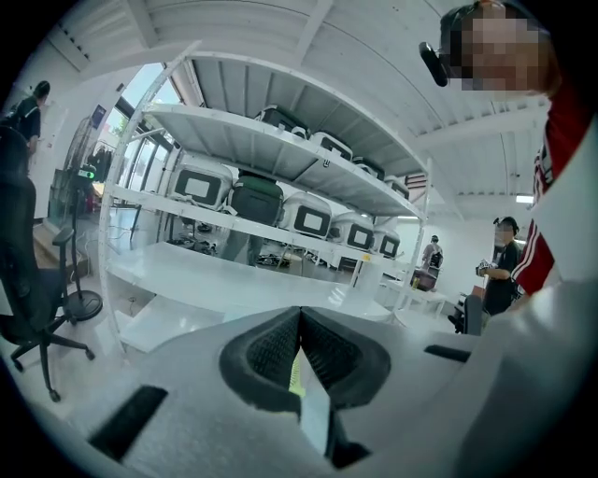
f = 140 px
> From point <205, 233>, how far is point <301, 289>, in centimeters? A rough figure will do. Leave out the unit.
369
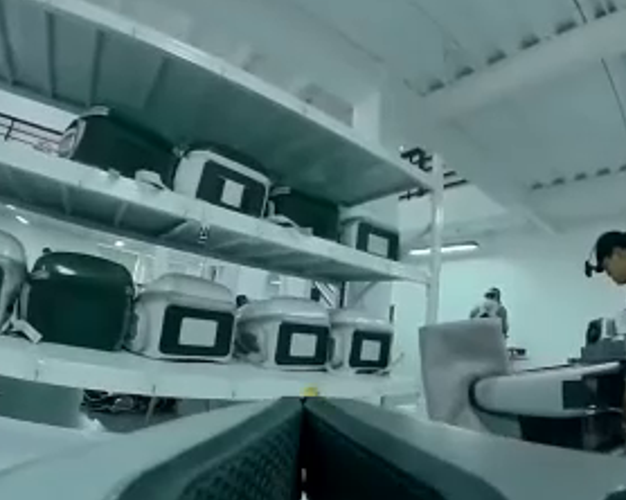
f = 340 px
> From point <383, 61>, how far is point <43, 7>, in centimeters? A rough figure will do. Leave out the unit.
206
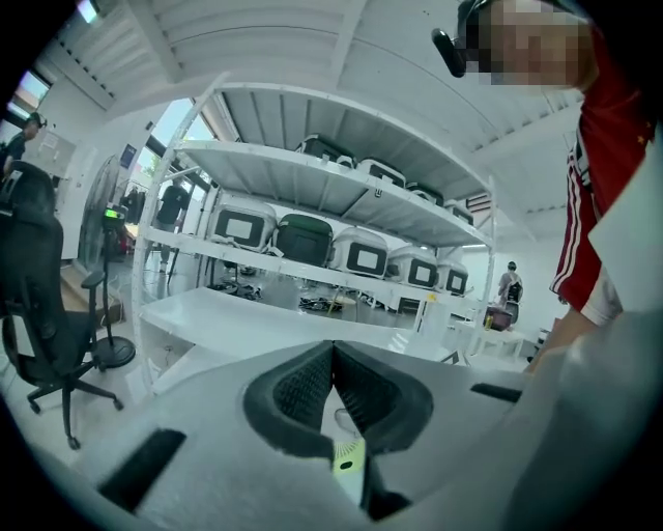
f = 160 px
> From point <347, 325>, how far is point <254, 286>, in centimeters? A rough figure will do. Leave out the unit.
203
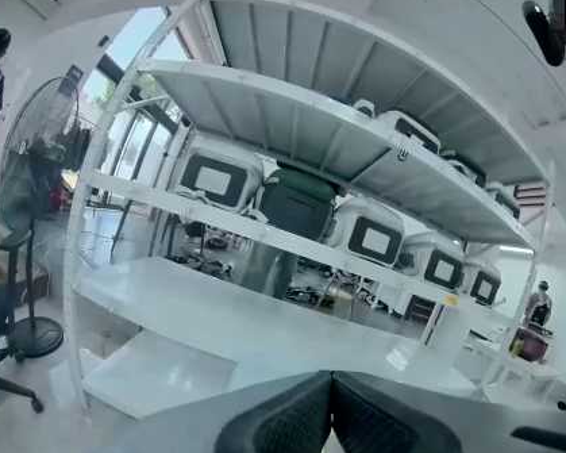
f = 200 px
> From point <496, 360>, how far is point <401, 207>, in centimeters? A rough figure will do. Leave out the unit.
107
